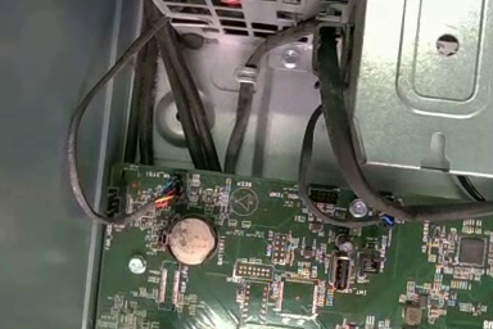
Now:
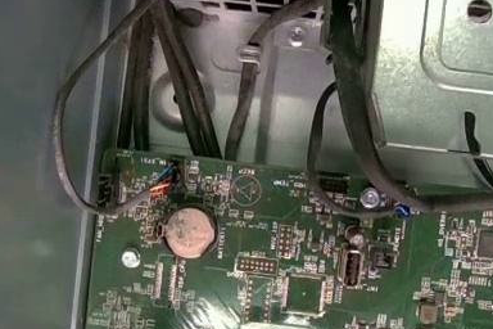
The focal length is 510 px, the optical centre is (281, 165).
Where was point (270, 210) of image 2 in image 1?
[266, 219]
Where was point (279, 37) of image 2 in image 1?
[274, 60]
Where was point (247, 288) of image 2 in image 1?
[245, 292]
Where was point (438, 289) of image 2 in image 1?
[422, 293]
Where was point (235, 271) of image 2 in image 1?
[234, 277]
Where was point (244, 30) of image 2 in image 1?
[242, 52]
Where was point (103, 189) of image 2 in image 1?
[111, 201]
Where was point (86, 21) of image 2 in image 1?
[97, 47]
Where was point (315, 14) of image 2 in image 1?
[307, 39]
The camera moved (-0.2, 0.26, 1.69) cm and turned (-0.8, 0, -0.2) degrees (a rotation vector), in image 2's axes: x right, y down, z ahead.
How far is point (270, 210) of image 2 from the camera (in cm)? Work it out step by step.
In image 1: (266, 219)
Lens distortion: small
With the camera's turn undone = (266, 219) rotated by (0.8, 0, 0.2) degrees = (266, 212)
Disparity in x = 266 - 270 = -4 px, too small to triangulate
Estimated depth ≈ 20.8 cm
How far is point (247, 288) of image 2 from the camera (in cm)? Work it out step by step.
In image 1: (245, 292)
Lens distortion: small
With the camera's turn undone = (245, 292) rotated by (0.8, 0, 0.2) degrees = (245, 284)
Disparity in y = 284 - 288 = -4 px, too small to triangulate
Estimated depth ≈ 20.8 cm
